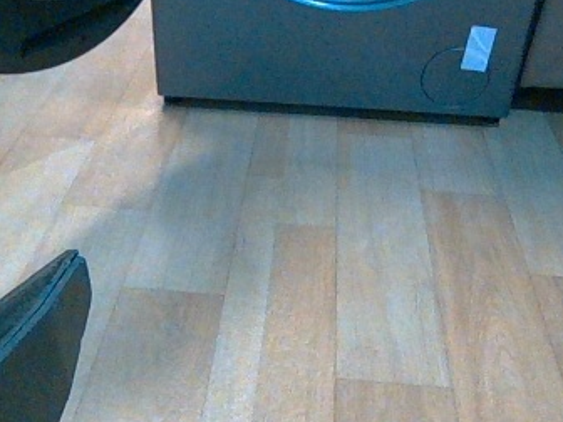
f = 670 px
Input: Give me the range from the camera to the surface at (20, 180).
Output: 40.1 inches.
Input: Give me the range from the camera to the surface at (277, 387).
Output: 29.8 inches.
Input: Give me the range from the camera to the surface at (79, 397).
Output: 28.7 inches.
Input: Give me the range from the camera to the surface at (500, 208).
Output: 40.0 inches.
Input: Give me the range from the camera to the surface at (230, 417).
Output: 28.5 inches.
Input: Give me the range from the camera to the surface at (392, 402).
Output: 29.5 inches.
